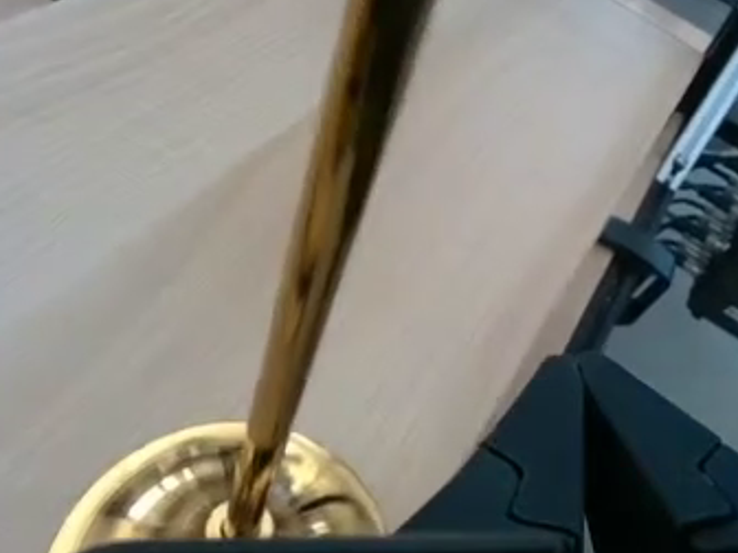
Along the viewing direction, how far away is the spot at (91,290)?
Options: 0.050 metres | 0.098 metres | 0.026 metres | 0.192 metres

0.192 metres

How far away from the viewer does the spot at (47,363) sit?
Options: 0.388 metres | 0.179 metres

0.179 metres

Between the spot at (477,275) and the spot at (611,202), how far is it?
Options: 0.076 metres | 0.040 metres | 0.144 metres

0.076 metres

Looking at this photo, what's the depth of the spot at (706,240)?
Options: 0.090 metres | 0.339 metres | 0.174 metres | 0.659 metres

0.659 metres

Not the pixel distance, the real one: how far is the spot at (216,325) from the spot at (91,290)?
Options: 0.031 metres | 0.047 metres

0.031 metres

Ranking the spot at (216,325) and the spot at (611,202) by distance from the camera, which comes out farther?
Options: the spot at (216,325) | the spot at (611,202)

the spot at (611,202)

distance camera the spot at (477,275)
Options: 0.224 metres | 0.128 metres

0.224 metres

How far is the spot at (528,152) located from the spot at (47,363)?
Options: 0.176 metres | 0.082 metres

0.176 metres

